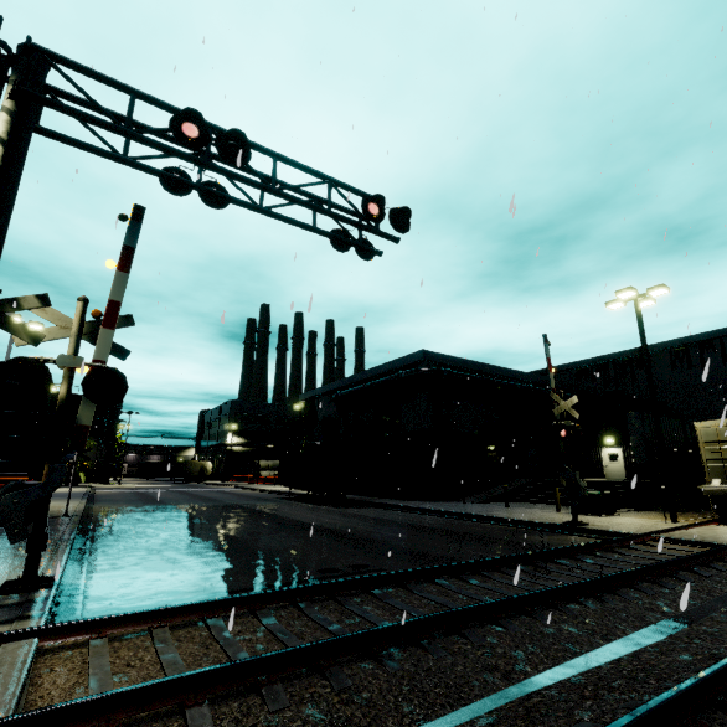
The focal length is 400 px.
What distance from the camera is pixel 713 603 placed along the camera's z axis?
682 cm

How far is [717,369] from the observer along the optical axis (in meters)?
39.2

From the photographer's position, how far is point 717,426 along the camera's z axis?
16.6 meters

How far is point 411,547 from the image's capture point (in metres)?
11.6

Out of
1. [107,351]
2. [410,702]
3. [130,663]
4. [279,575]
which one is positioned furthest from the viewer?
[279,575]

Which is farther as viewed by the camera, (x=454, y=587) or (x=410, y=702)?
(x=454, y=587)

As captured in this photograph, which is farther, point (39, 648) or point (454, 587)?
point (454, 587)

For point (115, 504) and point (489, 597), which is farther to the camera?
point (115, 504)

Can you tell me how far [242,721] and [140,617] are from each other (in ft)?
8.47

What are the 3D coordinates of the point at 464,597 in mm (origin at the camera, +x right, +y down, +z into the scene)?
(1729, 4030, 6733)

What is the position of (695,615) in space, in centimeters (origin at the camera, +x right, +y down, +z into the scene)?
(525, 401, 621)

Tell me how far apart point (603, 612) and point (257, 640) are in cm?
523

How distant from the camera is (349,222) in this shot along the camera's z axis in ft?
31.6

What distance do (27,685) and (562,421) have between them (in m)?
16.6

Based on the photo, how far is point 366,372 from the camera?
1380 inches

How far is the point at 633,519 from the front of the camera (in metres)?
17.1

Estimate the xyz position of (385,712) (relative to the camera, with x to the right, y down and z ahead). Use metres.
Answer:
(0.19, 3.20, 3.55)

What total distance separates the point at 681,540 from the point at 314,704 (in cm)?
1319

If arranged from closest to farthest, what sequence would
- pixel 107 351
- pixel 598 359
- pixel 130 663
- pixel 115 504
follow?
pixel 130 663 < pixel 107 351 < pixel 115 504 < pixel 598 359

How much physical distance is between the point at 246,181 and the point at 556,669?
9.45 meters

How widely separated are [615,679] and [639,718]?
142 cm

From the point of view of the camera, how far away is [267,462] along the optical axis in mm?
63994

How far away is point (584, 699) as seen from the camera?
12.3 ft
